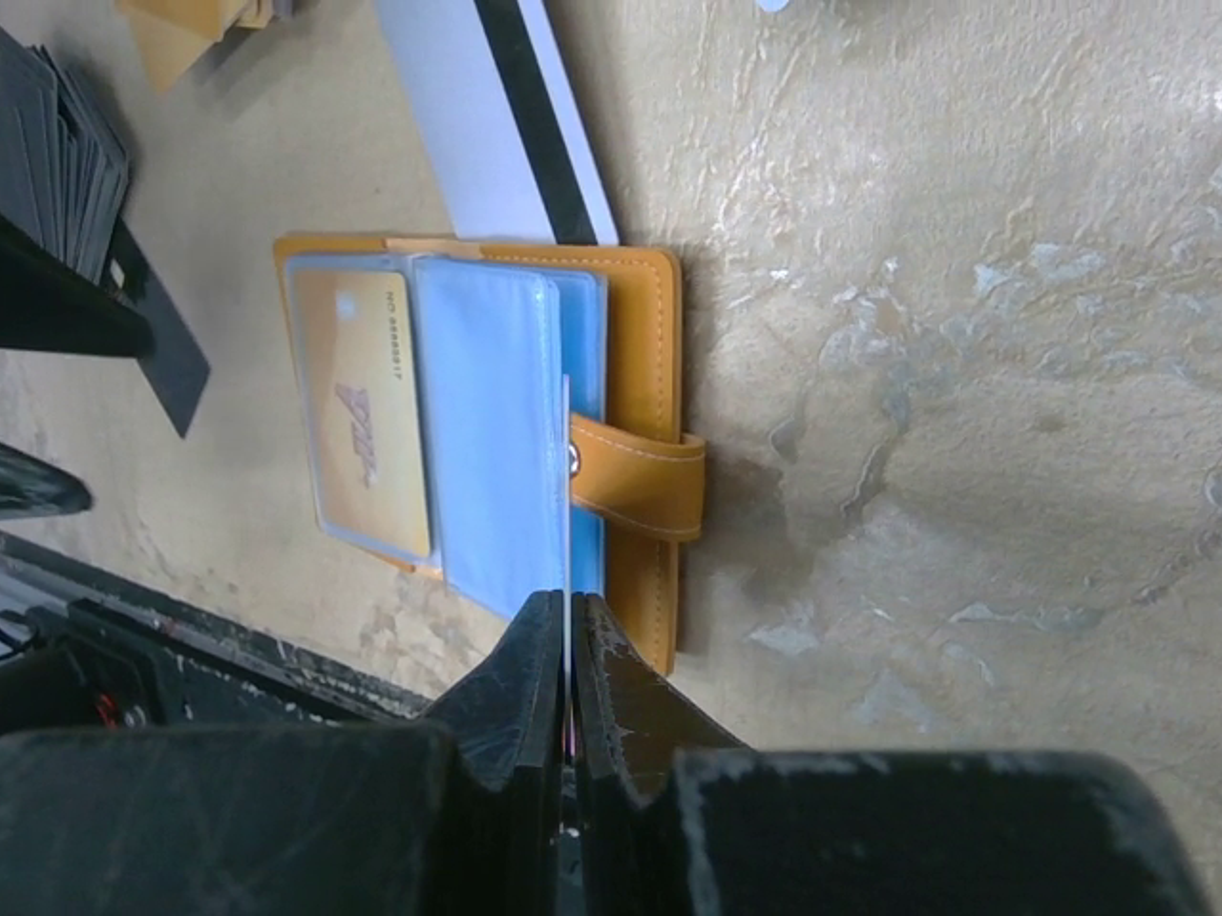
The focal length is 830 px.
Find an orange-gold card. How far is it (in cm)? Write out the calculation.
Pixel: (348, 310)
Endpoints: (347, 271), (372, 548)
Size in the image = sqrt((372 - 347)^2 + (548 - 271)^2) = 278 px
True size ≈ 8.8 cm
Depth = focal length * true size / size in the image = 830 * 8.8 / 278 = 26.3 cm
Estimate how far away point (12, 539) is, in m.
0.605
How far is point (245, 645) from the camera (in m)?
0.388
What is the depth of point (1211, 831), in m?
0.144
